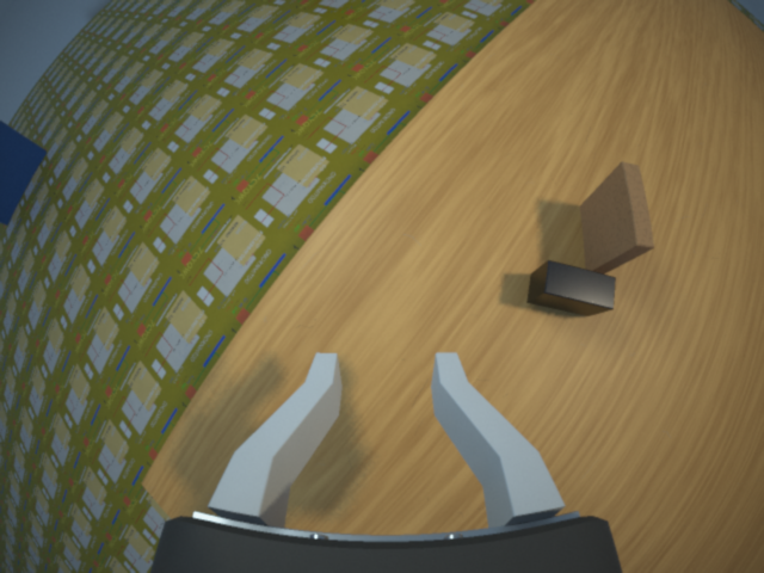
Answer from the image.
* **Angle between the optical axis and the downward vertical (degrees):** 13°
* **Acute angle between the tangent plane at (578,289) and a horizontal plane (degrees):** 0°
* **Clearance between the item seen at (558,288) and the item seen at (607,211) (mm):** 11 millimetres
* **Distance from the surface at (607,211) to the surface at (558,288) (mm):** 74 millimetres
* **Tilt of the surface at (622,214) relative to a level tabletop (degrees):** 90°
